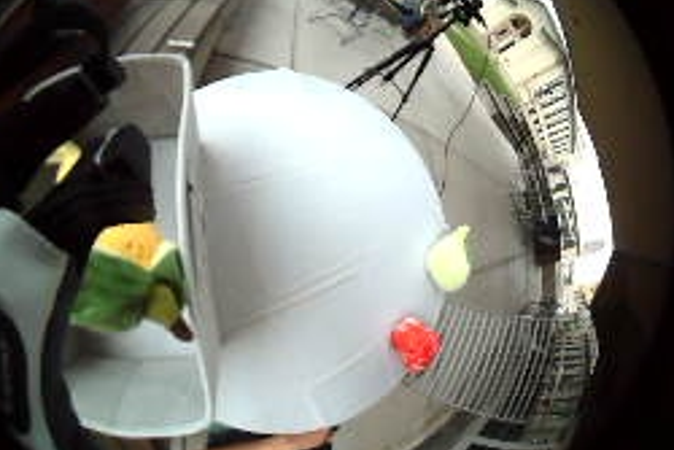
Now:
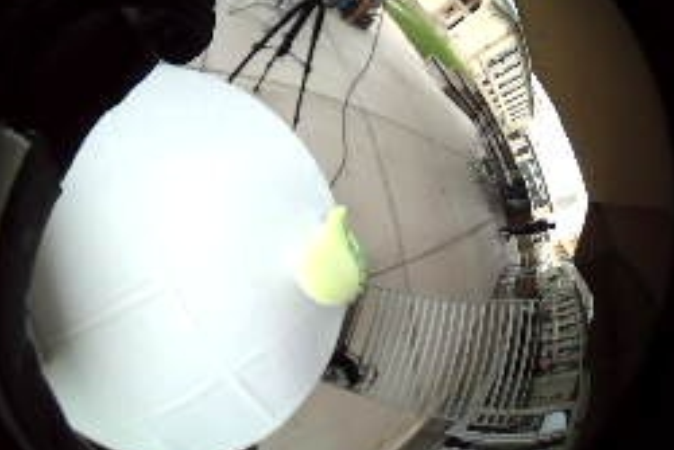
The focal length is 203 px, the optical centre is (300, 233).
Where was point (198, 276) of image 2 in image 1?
[368, 271]
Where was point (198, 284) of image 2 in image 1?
[368, 277]
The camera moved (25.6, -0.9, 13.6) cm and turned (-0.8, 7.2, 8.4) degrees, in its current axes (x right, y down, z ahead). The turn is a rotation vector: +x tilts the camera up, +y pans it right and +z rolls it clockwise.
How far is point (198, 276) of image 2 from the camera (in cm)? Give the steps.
In image 1: (368, 271)
Lens distortion: too large to triangulate
Depth ≈ 28.8 cm
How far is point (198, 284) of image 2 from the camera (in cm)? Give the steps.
In image 1: (368, 277)
Lens distortion: too large to triangulate
Depth ≈ 28.6 cm
